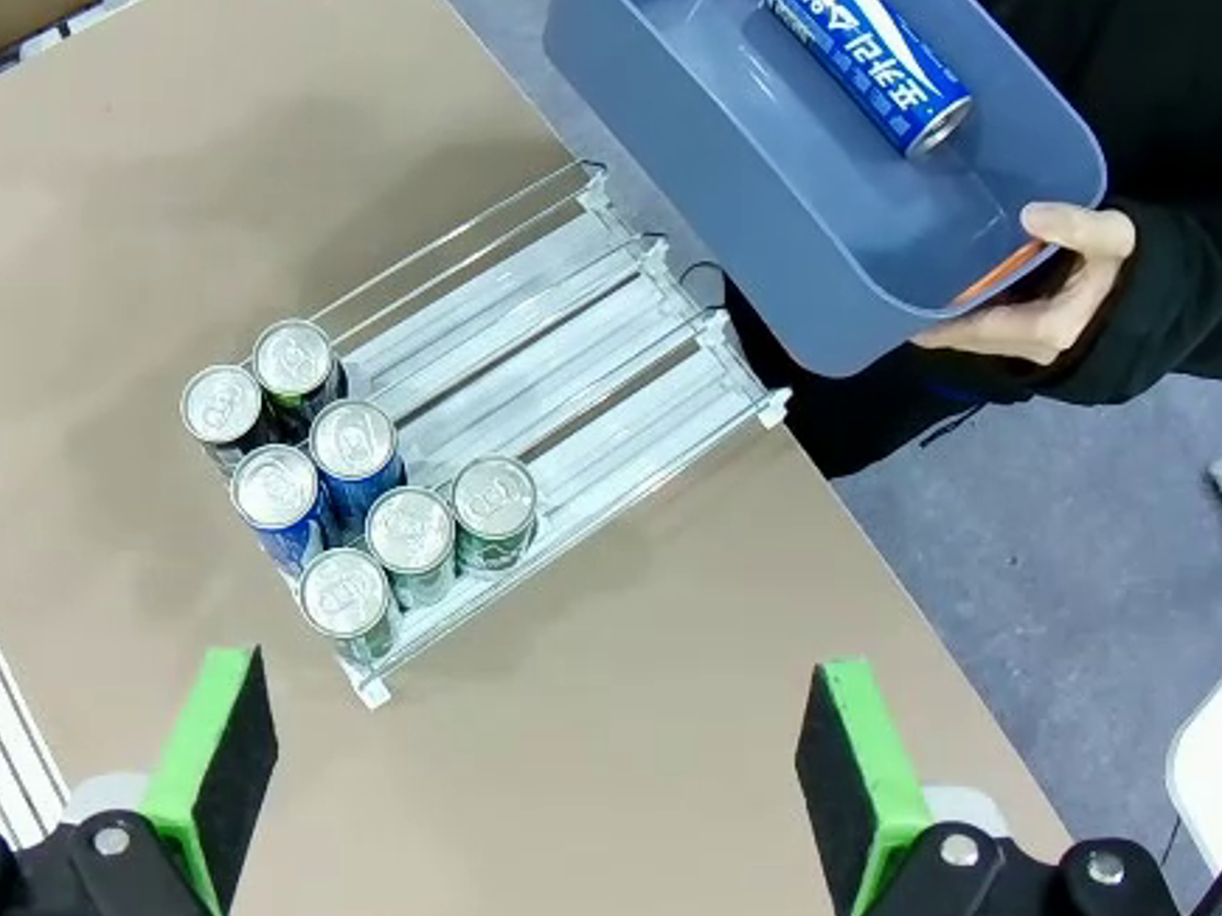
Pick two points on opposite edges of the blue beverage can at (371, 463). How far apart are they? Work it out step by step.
Actual size ≈ 4.8 cm
Opposite edges: (321, 479), (399, 455)
Apparent size = √((399 - 321)² + (479 - 455)²) = 82 px
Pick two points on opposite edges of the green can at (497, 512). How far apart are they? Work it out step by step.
Actual size ≈ 4.5 cm
Opposite edges: (456, 512), (535, 512)
Apparent size = 535 - 456 = 79 px
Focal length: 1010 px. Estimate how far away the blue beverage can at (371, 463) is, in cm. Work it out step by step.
Depth = focal length · actual size / apparent size = 1010 · 4.8 / 82 = 59.1 cm
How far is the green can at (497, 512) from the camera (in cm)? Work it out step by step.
Depth = focal length · actual size / apparent size = 1010 · 4.5 / 79 = 57.5 cm
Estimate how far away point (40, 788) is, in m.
0.750
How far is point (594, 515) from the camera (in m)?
0.721
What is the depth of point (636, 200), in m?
1.906
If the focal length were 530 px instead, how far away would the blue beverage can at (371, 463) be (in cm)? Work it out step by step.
Depth = focal length · actual size / apparent size = 530 · 4.8 / 82 = 31.0 cm
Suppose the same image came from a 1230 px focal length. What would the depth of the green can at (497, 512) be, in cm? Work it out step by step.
Depth = focal length · actual size / apparent size = 1230 · 4.5 / 79 = 70.1 cm
